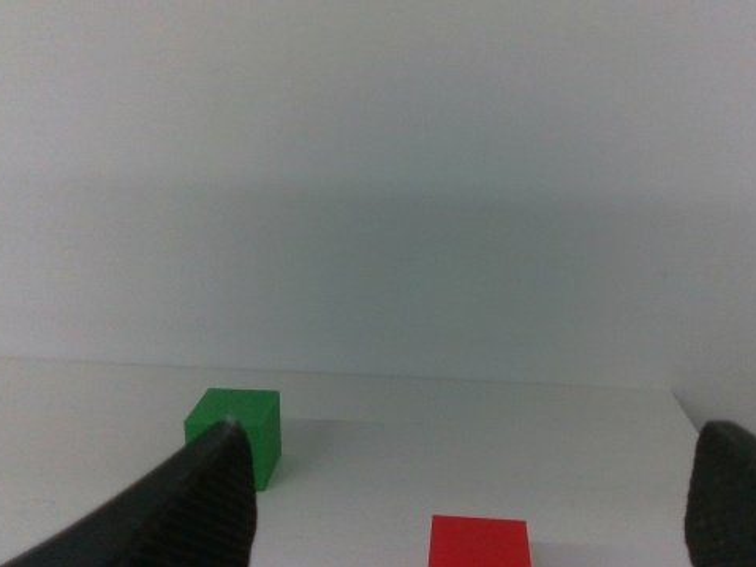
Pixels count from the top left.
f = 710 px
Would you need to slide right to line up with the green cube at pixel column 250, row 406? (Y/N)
N
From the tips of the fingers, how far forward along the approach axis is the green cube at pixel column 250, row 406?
33.3 cm
